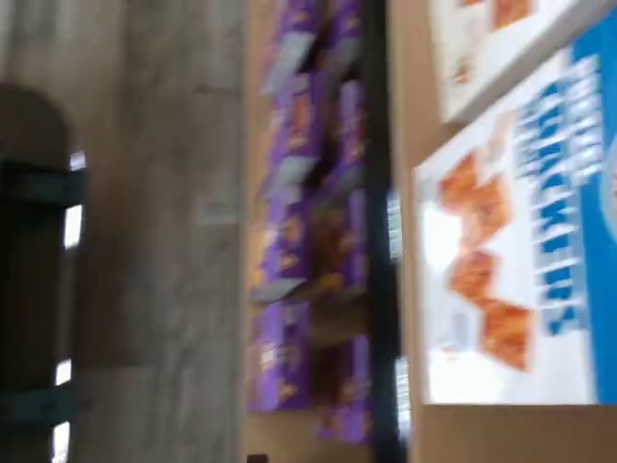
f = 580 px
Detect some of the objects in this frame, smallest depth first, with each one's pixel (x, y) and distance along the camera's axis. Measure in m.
1. blue and white cracker box: [517, 212]; 0.252 m
2. blue and white cracker box: [476, 43]; 0.337 m
3. black metal bar: [383, 289]; 0.374 m
4. black metal bar: [41, 409]; 0.598 m
5. black metal bar: [21, 181]; 0.639 m
6. purple snack box: [282, 383]; 0.751 m
7. purple snack box: [354, 413]; 0.788 m
8. purple snack box: [285, 264]; 0.793 m
9. purple snack box: [354, 272]; 0.837 m
10. purple snack box: [297, 149]; 0.842 m
11. purple snack box: [349, 167]; 0.878 m
12. purple snack box: [299, 22]; 0.896 m
13. purple snack box: [346, 34]; 0.918 m

